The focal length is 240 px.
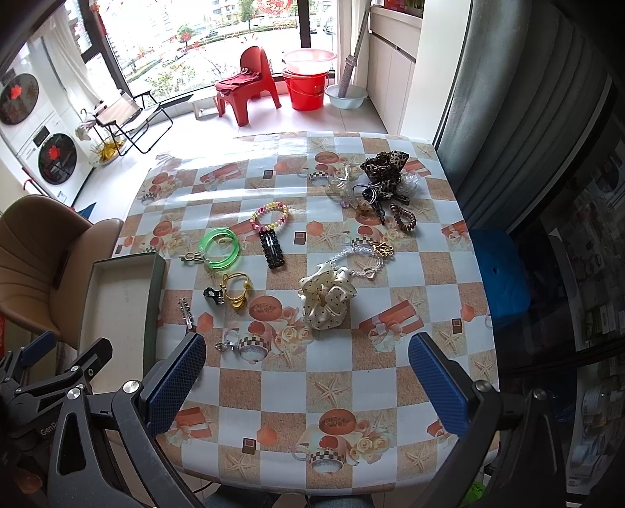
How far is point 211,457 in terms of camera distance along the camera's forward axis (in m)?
0.259

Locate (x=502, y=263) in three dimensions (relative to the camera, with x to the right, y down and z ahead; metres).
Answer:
(0.553, -0.009, 0.512)

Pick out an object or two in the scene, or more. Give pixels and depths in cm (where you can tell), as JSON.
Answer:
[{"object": "dark curtain", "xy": [527, 117]}, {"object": "leopard scrunchie", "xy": [384, 167], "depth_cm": 42.6}]

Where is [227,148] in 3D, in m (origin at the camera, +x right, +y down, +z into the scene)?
(-0.200, -0.299, 0.530)

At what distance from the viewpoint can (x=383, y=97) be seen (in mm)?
1204

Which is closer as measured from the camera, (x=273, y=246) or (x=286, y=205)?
(x=273, y=246)

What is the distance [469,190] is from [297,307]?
1.769 ft

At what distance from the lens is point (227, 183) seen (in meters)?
0.485

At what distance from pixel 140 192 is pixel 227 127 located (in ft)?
4.375

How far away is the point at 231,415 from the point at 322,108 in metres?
1.929

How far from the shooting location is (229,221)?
0.443 metres

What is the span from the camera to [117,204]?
1.306 metres

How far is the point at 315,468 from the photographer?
25.2 cm

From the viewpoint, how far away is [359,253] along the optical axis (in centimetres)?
39.8

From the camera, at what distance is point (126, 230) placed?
45.9 cm

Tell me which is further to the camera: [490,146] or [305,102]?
[305,102]

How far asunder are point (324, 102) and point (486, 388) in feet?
6.706

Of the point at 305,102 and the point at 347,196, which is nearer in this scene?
the point at 347,196
